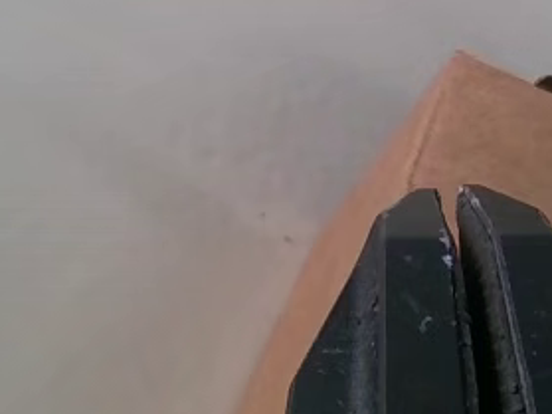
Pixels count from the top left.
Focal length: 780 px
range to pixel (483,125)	12.3 cm
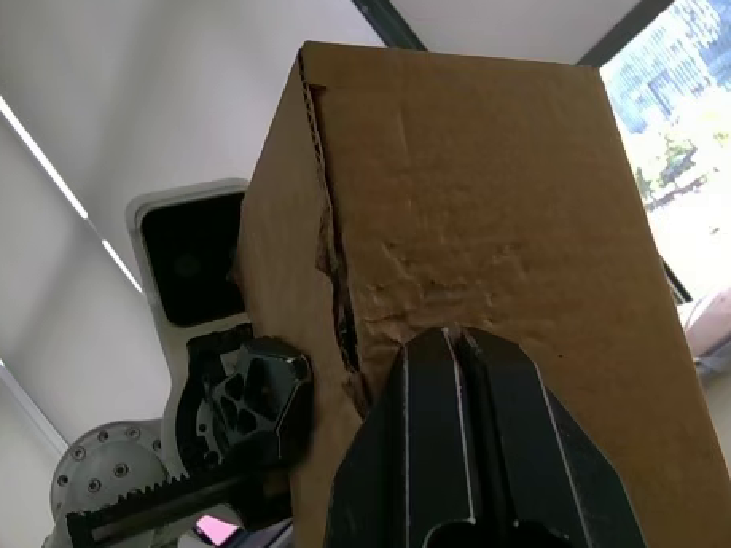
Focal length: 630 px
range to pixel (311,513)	13.3 cm
